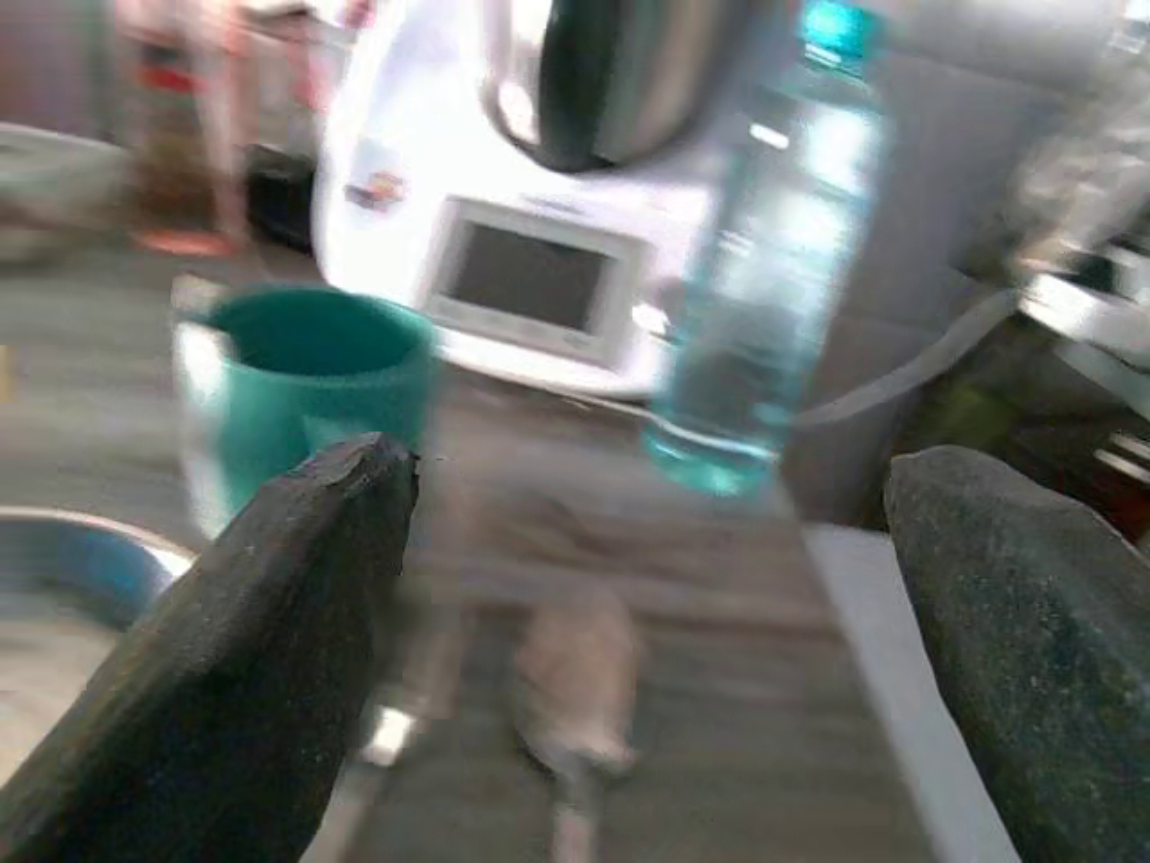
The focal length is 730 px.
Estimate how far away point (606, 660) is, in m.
0.24
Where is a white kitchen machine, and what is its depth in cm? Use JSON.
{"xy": [525, 157], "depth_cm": 45.6}
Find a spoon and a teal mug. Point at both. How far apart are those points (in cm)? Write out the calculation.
Spoon: at (577, 660), depth ~ 23.7 cm
Teal mug: at (277, 400), depth ~ 20.6 cm
Gap in the image plane ~ 12.0 cm
Depth gap = 23.7 - 20.6 = 3.1 cm
Distance = sqrt(gap in the image plane**2 + depth gap**2) = sqrt(12.0**2 + 3.1**2) = 12.4 cm
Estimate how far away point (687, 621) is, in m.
0.29
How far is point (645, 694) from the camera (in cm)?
25.0
